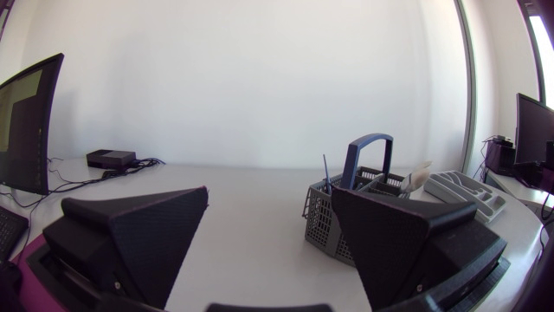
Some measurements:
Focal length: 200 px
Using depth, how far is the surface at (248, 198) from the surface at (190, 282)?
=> 319 mm
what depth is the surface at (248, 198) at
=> 531 mm
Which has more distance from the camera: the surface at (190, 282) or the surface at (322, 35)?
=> the surface at (322, 35)
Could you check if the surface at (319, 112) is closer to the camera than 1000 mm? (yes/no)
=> yes
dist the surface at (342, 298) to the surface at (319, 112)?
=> 696 mm
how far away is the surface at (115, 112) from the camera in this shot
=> 725 mm
